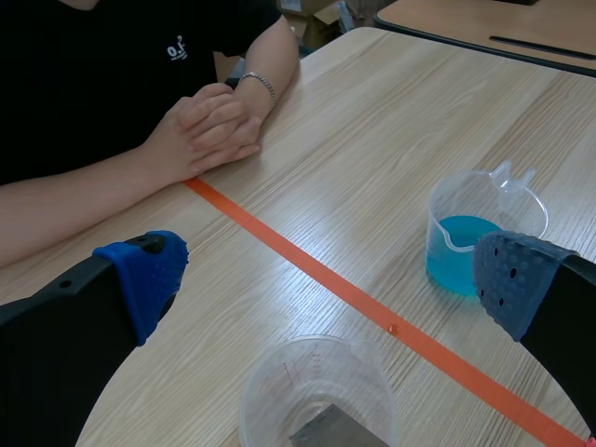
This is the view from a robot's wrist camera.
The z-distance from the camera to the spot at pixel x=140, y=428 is 30.3 cm.
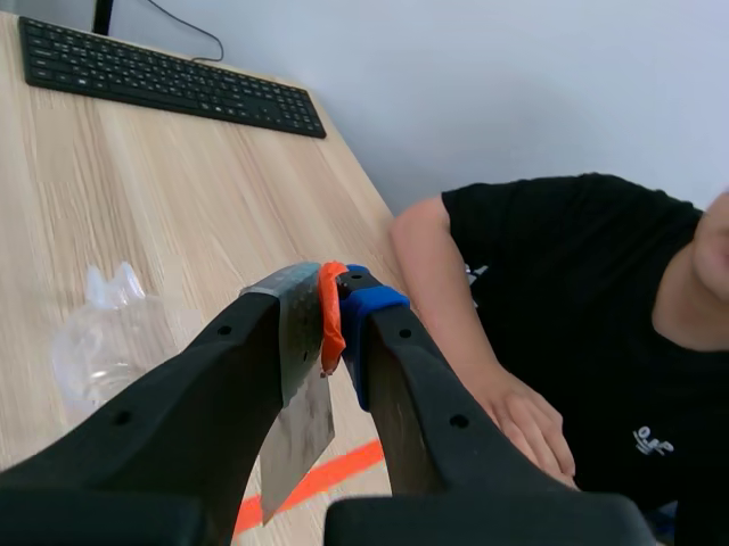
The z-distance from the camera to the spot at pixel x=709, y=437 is 51.3 cm.
